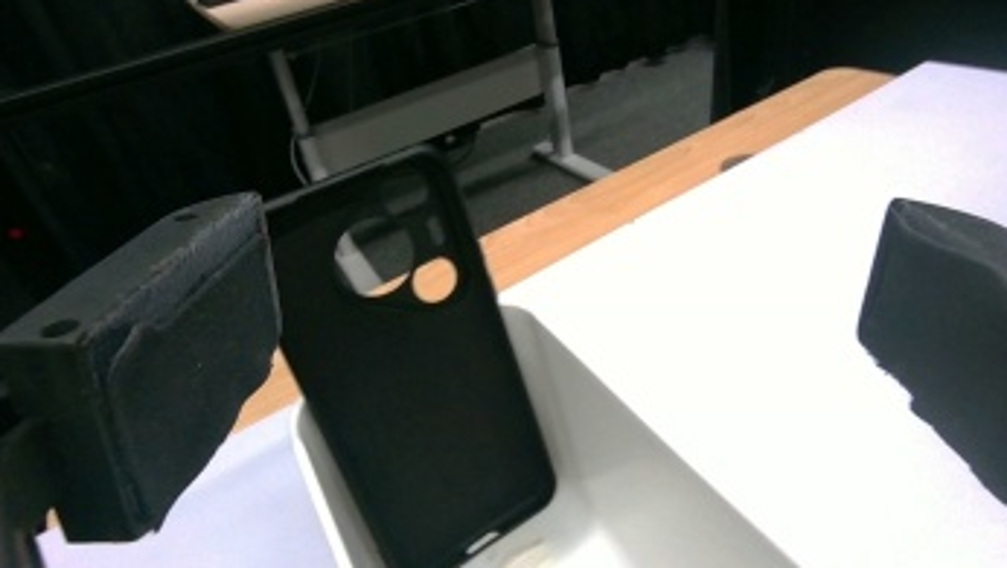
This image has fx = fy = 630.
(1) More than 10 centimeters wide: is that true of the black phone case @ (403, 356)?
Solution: No
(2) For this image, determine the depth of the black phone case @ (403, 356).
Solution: 234 millimeters
